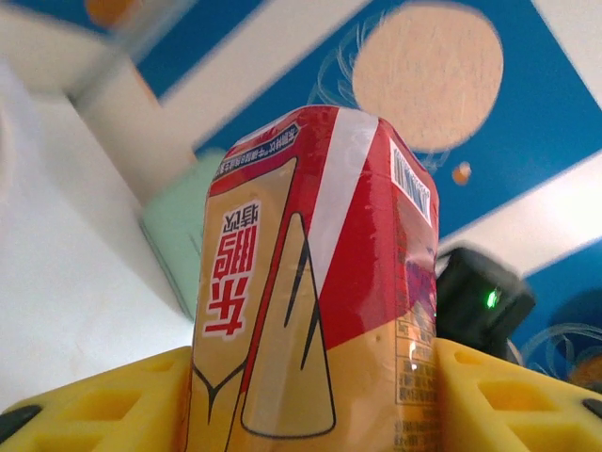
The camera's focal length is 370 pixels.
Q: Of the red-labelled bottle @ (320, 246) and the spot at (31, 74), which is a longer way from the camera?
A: the spot at (31, 74)
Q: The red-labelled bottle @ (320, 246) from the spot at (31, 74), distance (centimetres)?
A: ~81.7 centimeters
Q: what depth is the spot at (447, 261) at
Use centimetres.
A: ~29.8 centimeters
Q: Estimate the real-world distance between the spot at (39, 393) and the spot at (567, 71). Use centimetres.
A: ~83.6 centimeters
